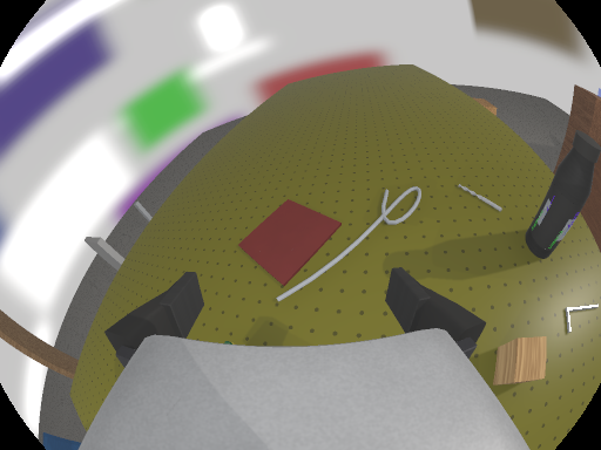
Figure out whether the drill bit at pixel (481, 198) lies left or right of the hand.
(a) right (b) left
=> a
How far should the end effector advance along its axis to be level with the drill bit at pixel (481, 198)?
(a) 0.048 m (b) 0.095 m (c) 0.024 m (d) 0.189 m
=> b
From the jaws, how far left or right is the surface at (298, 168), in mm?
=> 11 mm to the right.
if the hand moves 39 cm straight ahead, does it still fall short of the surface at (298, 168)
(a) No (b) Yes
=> a
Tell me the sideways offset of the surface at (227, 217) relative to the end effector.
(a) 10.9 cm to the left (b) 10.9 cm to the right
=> a
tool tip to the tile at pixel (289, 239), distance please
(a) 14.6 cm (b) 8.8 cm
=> a
